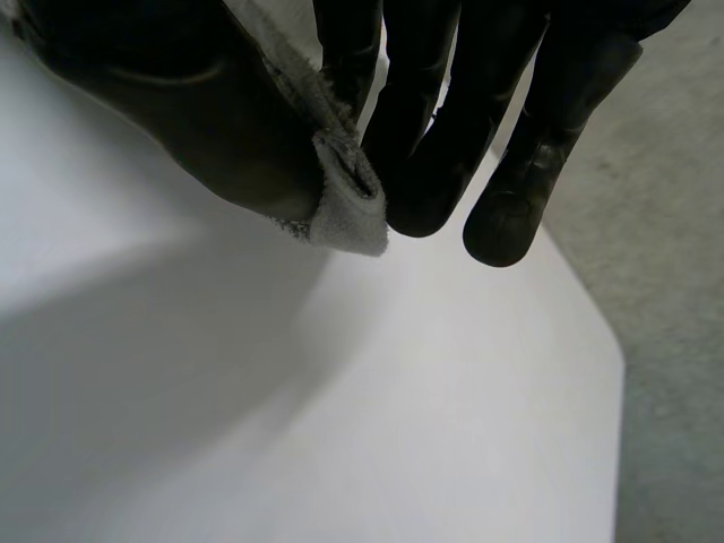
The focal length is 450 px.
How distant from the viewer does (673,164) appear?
0.534 metres

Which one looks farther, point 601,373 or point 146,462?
point 601,373

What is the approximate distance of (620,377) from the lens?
573 mm

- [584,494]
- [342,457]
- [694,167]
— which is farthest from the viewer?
[694,167]

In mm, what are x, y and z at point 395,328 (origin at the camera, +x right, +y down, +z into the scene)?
(27, 44, 327)

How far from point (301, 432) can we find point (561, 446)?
0.896 feet

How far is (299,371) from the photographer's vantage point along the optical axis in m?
0.258

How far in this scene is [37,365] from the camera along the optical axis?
0.174 meters

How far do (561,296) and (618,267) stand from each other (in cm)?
11.6

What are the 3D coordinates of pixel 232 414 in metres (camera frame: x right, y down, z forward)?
(-0.062, 0.072, 0.219)

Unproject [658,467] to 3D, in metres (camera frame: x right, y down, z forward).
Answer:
(0.449, 0.299, 0.659)

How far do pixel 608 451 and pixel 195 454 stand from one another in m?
0.436

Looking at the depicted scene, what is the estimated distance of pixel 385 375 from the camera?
0.300 meters

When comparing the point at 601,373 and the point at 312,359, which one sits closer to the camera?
the point at 312,359

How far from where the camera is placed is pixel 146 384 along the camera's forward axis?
198mm

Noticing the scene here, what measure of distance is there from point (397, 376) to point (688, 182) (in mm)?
468

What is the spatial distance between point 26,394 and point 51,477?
33mm

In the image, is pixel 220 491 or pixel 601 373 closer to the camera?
pixel 220 491

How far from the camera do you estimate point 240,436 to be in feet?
0.713

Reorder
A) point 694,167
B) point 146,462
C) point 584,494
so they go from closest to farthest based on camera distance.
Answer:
point 146,462, point 584,494, point 694,167

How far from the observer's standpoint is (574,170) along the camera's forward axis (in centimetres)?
59.2

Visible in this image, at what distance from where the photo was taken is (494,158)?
0.622m

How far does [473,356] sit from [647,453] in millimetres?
492
